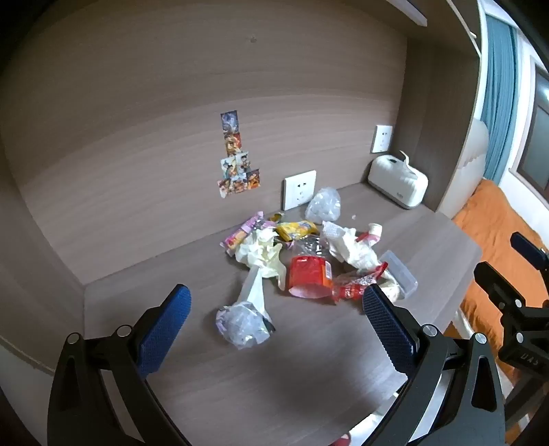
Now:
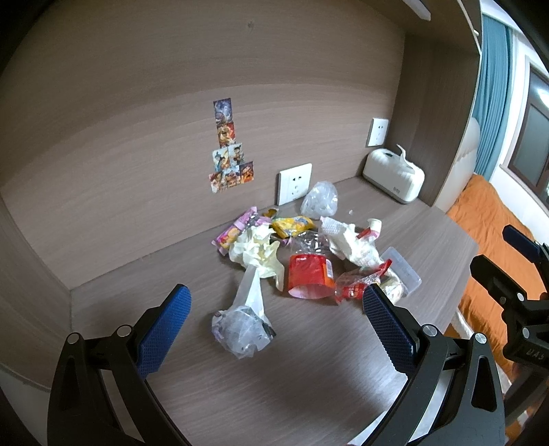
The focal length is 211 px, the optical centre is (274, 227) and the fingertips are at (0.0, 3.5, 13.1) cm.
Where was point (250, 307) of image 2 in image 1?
[251, 303]
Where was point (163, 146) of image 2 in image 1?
[174, 155]
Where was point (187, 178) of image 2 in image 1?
[196, 184]
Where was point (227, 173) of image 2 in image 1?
[235, 180]
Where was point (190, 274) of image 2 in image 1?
[198, 273]
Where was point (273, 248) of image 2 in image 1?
[276, 250]
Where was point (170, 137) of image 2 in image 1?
[180, 146]
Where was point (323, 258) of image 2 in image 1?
[322, 260]
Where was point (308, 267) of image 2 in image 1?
[308, 268]
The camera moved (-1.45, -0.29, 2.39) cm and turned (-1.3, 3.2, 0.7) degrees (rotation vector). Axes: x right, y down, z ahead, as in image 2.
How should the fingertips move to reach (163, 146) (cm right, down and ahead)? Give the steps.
Match in image 1: (174, 155)
Lens distortion: too large to triangulate
Depth ≈ 25.6 cm
Right of the camera ≈ -16.0 cm
Down from the camera ≈ -11.6 cm
From the fingertips = (right, down, depth) − fingertips = (-16.0, -11.6, 25.6) − (0.0, 3.5, 13.1) = (-16.0, -15.1, 12.5) cm
Is that point where the fingertips would close? no
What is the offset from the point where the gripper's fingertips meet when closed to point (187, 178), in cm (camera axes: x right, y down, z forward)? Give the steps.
Match in image 1: (196, 184)
Lens distortion: small
Corrected for the turn = (196, 184) rotated by (1.3, -3.2, -0.7) degrees = (181, 179)
Disparity in x = 181 − 187 = -6 px, too small to triangulate
Depth ≈ 31.2 cm
Right of the camera ≈ -14.1 cm
Down from the camera ≈ -7.8 cm
From the fingertips = (right, down, depth) − fingertips = (-14.1, -7.8, 31.2) − (0.0, 3.5, 13.1) = (-14.1, -11.3, 18.1) cm
Is that point where the fingertips would close? no
